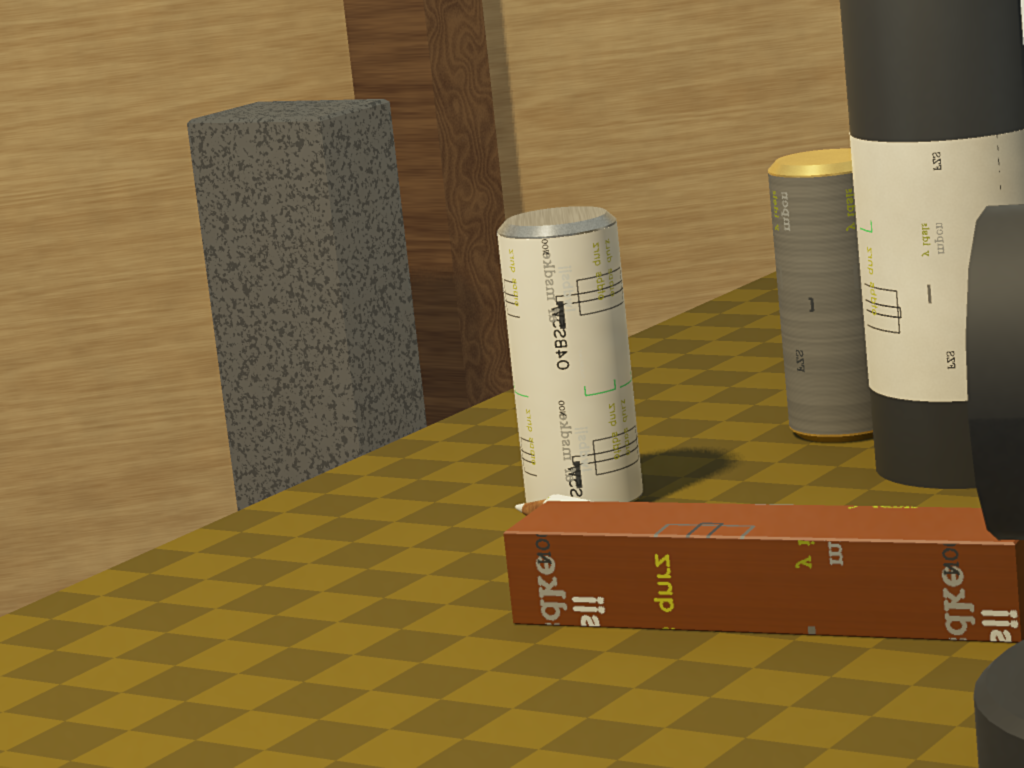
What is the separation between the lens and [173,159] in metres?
3.709

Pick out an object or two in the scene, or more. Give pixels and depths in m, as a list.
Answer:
- box (767, 570): 1.055 m

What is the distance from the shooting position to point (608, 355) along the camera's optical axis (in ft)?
4.028

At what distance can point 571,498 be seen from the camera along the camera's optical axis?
1.212 meters

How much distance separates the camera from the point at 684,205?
380.4cm

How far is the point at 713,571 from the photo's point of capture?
106.4 centimetres

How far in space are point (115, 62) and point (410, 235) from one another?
48.4 centimetres

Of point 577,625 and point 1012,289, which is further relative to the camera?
point 577,625

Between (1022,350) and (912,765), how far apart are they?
169 millimetres

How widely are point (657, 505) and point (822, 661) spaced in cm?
11.5

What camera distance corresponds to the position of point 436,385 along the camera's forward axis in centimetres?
356.0

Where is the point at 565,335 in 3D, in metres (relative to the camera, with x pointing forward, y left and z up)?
(1.220, -0.023, 0.021)

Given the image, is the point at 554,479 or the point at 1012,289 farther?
the point at 554,479

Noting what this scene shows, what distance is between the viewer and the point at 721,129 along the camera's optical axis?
3.788 meters

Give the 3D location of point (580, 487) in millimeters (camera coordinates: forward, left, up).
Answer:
(1235, -30, -46)

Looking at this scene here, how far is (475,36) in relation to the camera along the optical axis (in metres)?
3.520

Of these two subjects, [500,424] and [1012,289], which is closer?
[1012,289]

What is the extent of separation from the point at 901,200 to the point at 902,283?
0.037m
